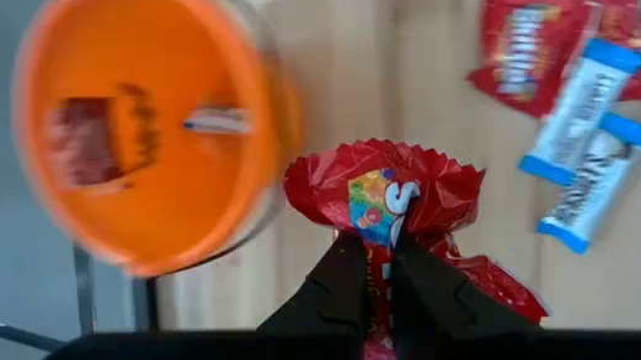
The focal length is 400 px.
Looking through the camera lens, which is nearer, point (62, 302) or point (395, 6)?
point (395, 6)

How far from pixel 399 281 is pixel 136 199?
258 millimetres

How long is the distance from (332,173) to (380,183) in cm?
1.4

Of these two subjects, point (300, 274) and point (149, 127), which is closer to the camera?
point (149, 127)

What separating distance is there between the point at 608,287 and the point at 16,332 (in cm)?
234.6

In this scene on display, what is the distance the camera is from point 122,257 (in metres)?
0.244

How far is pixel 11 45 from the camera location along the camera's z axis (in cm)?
158.4

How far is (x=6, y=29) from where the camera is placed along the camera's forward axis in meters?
1.576

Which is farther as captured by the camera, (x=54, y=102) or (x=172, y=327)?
(x=172, y=327)

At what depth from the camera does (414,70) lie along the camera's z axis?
0.975ft

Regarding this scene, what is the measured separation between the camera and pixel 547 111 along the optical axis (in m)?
0.264

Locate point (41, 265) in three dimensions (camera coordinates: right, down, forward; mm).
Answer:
(-1178, 360, 1746)

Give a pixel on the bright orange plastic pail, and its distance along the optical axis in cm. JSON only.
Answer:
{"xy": [142, 111], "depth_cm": 32.1}

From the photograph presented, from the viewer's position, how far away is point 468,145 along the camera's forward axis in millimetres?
293

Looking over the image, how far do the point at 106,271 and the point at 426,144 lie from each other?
1.651 m

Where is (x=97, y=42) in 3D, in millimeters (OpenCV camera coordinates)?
(-142, -88, 261)

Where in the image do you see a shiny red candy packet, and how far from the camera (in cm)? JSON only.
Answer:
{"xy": [381, 201], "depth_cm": 9.7}

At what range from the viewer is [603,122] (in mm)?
254

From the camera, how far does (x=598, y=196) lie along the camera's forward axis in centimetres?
25.6
